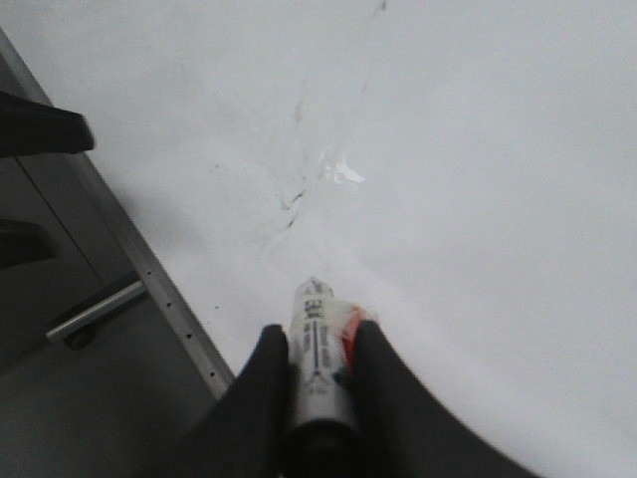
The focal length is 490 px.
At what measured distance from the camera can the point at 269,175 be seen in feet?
0.961

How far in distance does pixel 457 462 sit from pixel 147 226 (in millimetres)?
337

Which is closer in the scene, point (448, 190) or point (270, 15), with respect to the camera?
point (448, 190)

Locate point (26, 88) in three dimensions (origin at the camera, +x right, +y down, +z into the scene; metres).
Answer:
(-0.310, -0.147, 0.515)

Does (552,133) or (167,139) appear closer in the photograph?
(552,133)

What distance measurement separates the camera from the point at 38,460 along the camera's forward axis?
1179 mm

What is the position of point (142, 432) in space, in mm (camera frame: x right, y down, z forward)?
(-417, 474, 1142)

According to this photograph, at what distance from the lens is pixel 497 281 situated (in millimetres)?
206

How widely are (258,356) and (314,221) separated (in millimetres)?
176

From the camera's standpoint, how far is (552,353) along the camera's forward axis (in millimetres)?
190

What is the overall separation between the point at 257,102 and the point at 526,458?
0.781 ft

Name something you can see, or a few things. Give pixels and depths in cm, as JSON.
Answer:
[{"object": "rail", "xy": [150, 274], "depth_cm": 34.9}, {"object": "marker barrel", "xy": [318, 363], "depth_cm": 10.2}, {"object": "whiteboard", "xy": [478, 199], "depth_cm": 21.4}]

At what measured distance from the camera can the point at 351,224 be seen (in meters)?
0.253

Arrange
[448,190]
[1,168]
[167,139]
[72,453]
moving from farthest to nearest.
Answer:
[72,453] → [1,168] → [167,139] → [448,190]

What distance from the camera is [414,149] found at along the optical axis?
23.6 centimetres

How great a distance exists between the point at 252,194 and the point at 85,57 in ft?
0.909

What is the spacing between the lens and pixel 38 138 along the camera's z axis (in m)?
0.224

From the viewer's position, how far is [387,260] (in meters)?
0.238
